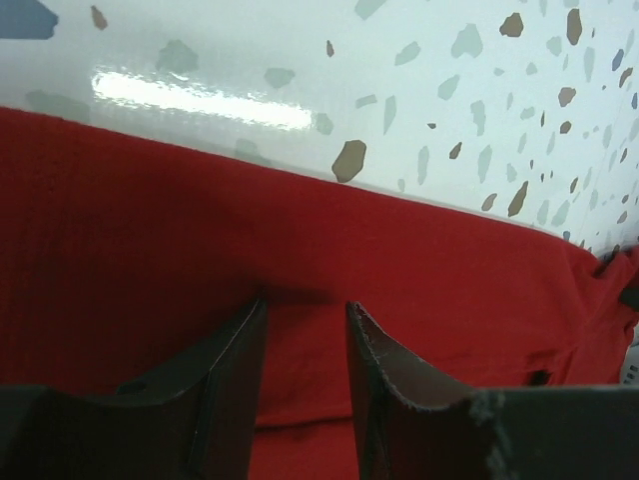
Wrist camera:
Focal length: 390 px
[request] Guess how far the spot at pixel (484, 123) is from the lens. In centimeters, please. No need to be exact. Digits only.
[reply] 20
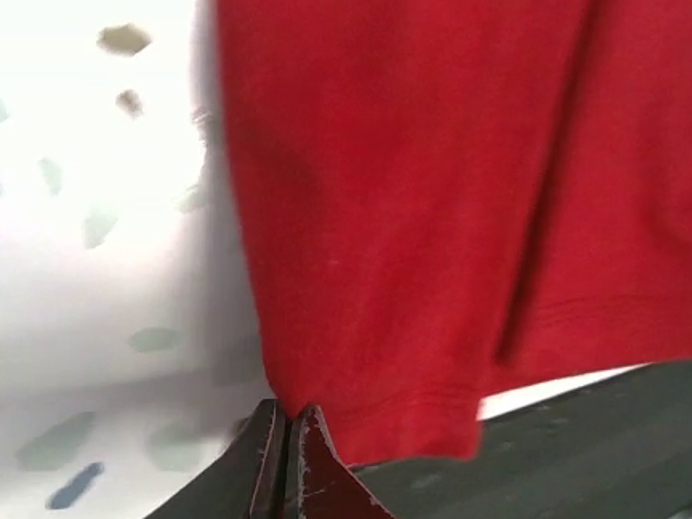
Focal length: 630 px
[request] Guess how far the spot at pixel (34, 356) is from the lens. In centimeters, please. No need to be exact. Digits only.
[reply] 14
